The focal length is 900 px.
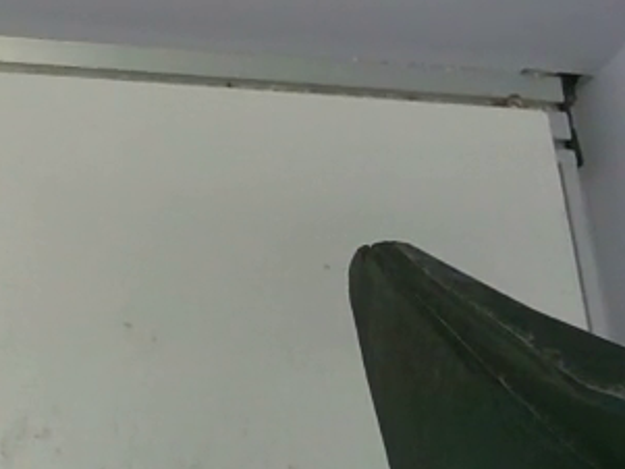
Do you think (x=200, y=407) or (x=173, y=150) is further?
(x=173, y=150)

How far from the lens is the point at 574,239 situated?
61.9 cm

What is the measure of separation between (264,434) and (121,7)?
11.00 inches

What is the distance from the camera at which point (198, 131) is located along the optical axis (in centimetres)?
58.1

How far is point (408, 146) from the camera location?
61.3 cm

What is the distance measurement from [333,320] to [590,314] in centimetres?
16.1

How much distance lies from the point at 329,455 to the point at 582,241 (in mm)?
220

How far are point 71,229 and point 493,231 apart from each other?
10.35 inches

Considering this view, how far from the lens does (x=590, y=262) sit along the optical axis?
0.616 meters

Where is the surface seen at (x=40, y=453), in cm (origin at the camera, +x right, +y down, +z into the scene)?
(-14.7, 12.0, 48.4)

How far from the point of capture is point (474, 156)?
24.50 inches

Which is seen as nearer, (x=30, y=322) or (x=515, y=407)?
(x=515, y=407)

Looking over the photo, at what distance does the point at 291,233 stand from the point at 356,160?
0.069 meters

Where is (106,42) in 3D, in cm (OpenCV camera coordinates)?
(-13.9, -13.1, 59.7)

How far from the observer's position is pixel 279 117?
59.9 cm

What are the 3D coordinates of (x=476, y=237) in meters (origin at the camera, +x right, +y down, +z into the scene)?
(0.098, 0.000, 0.599)

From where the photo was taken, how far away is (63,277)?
1.715ft

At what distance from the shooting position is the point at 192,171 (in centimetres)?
56.9

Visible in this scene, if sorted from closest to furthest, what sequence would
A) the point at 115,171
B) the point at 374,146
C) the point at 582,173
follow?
the point at 115,171, the point at 374,146, the point at 582,173

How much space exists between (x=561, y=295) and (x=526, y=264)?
0.027 meters

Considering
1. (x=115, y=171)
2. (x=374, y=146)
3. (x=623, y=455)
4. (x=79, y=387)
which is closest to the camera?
(x=623, y=455)

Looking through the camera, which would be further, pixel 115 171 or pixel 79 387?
pixel 115 171

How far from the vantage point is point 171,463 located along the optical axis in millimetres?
499
